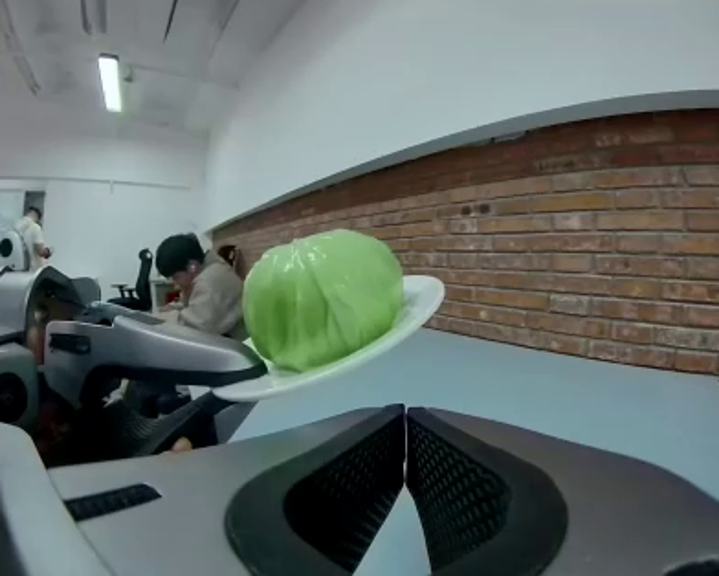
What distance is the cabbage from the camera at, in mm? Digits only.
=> 111
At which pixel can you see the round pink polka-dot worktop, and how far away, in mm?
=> not found
